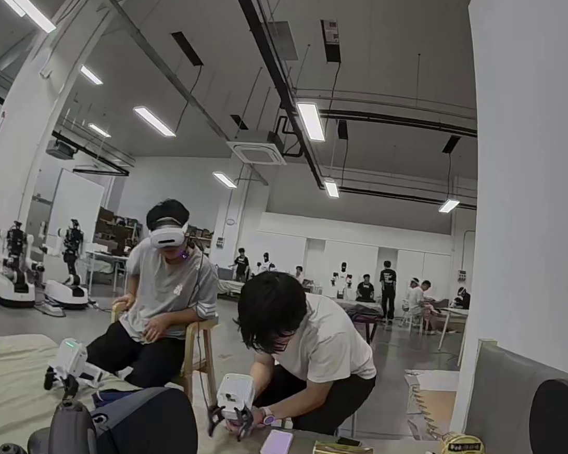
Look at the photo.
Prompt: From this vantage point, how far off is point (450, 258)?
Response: approximately 780 centimetres

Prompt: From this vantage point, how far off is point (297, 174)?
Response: approximately 940 centimetres

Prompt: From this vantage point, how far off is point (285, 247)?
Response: approximately 903 centimetres

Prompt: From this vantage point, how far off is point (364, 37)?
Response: approximately 464 centimetres

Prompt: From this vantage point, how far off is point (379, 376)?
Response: approximately 287 centimetres

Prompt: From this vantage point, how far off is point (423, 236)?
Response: approximately 815 centimetres

